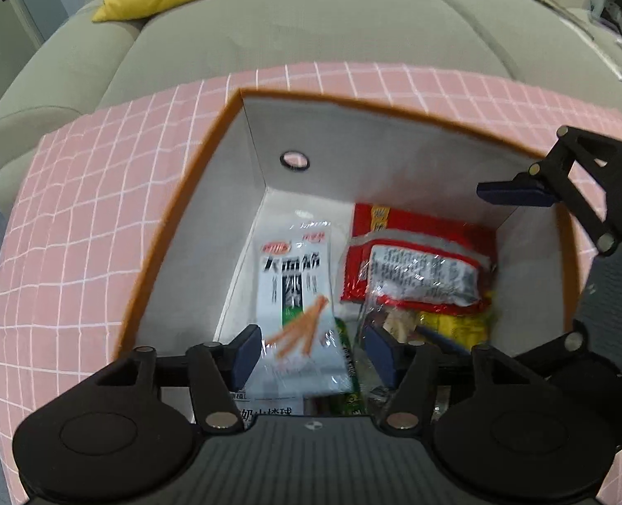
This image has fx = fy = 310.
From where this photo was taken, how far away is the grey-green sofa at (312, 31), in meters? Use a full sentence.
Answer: The estimated depth of the grey-green sofa at (312, 31) from the camera is 0.380 meters.
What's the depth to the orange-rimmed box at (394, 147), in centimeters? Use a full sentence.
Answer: The orange-rimmed box at (394, 147) lies at roughly 18.5 centimeters from the camera.
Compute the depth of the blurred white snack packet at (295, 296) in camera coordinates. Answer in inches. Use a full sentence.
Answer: Looking through the camera, the blurred white snack packet at (295, 296) is about 8.3 inches away.
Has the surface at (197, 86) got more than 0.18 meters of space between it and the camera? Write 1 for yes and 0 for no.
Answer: 1
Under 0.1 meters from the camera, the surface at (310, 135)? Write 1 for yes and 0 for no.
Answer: 0
